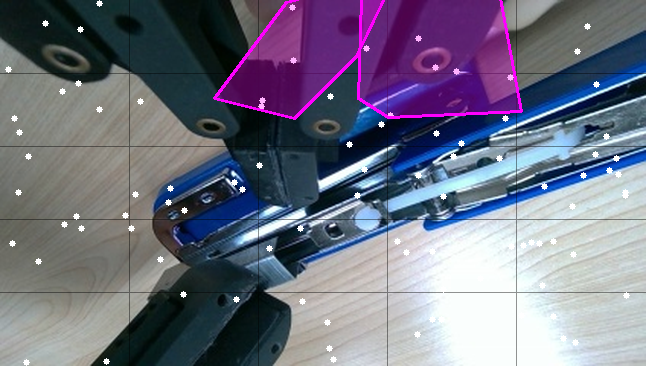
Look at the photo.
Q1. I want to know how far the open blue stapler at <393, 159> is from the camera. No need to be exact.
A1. 95 mm

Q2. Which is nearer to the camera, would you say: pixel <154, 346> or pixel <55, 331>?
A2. Pixel <154, 346>

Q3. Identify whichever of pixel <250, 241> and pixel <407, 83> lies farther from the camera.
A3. Pixel <250, 241>

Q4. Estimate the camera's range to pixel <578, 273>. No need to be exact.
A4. 146 mm

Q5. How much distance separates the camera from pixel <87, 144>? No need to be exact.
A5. 131 mm

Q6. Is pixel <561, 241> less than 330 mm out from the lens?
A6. Yes

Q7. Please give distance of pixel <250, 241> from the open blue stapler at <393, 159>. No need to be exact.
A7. 57 mm

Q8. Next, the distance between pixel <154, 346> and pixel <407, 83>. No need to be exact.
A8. 93 mm

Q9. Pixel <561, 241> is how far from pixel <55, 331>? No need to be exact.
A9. 295 mm

